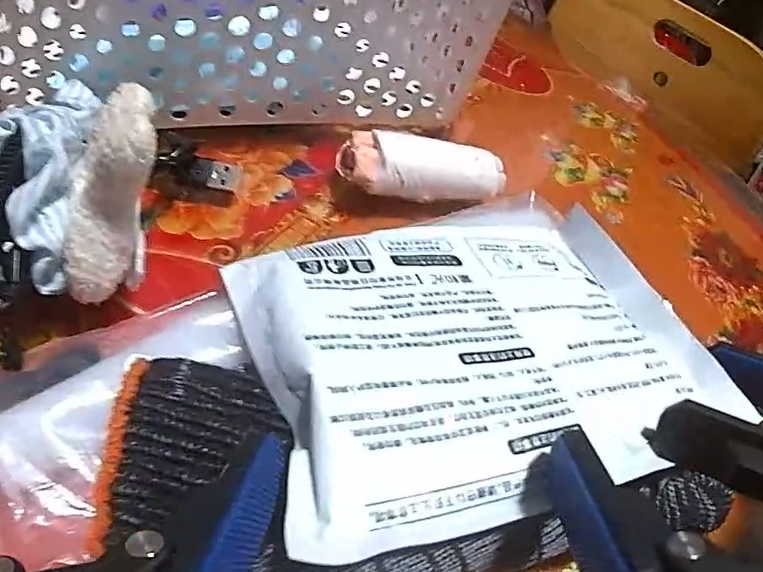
Sliding the pink-white cloth roll over to the orange cuff would move it in the image in this vertical direction: down.
Which way the white printed packet moves to reach the white perforated basket @ (220,9), left or right in the image: left.
the white perforated basket @ (220,9) is the destination; in depth from the camera, the orange cuff goes farther
The horizontal direction the white perforated basket @ (220,9) must move in the image to reach the pink-white cloth roll is right.
